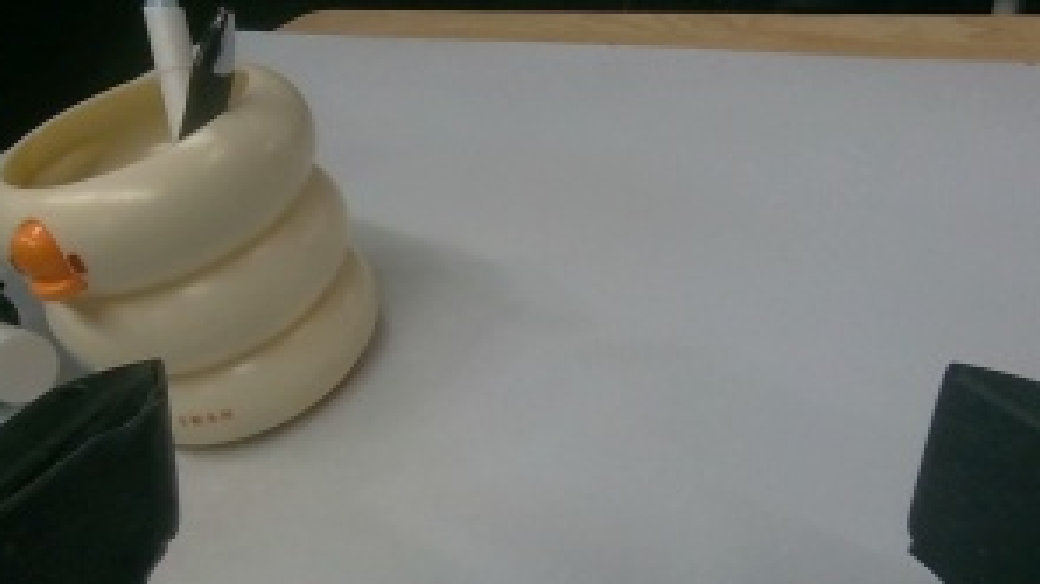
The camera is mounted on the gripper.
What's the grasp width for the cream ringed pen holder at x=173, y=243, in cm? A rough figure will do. 9 centimeters.
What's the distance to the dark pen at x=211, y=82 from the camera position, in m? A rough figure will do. 0.20 meters.
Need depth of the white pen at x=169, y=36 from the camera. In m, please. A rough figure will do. 0.24 meters.
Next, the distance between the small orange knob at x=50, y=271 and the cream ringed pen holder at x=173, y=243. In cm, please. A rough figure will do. 3 centimeters.
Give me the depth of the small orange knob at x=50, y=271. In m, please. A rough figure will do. 0.20 meters.
